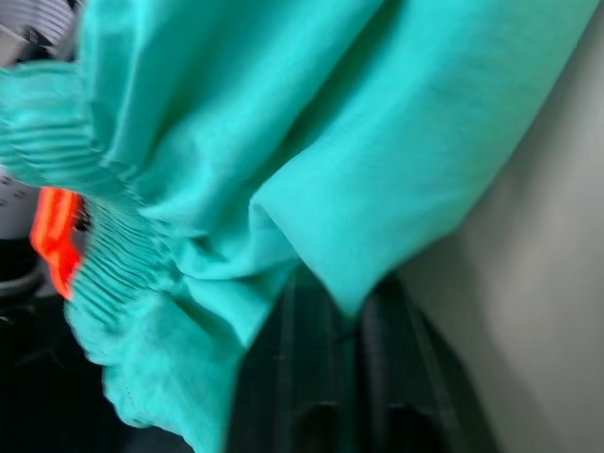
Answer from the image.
(1) How far does pixel 188,200 lie from the point of view of this shot?
Solution: 103 millimetres
(2) Which one is more in the foreground, pixel 268,334 or pixel 187,434?
Solution: pixel 268,334
(3) From the camera's viewpoint, is pixel 367,259 closer in than pixel 532,292? Write 1 for yes and 0 for no.
Solution: 1
(4) Depth of pixel 431,184 from the viewer?
Solution: 72 millimetres
(5) How far is pixel 268,334 to pixel 527,363?
Solution: 64 millimetres
(6) If you stretched a string from pixel 532,292 straight to pixel 431,184, how long would it be?
Solution: 42 millimetres
(7) Estimate how far pixel 188,200 lies from pixel 367,259 in the physical scene.
Solution: 52 millimetres
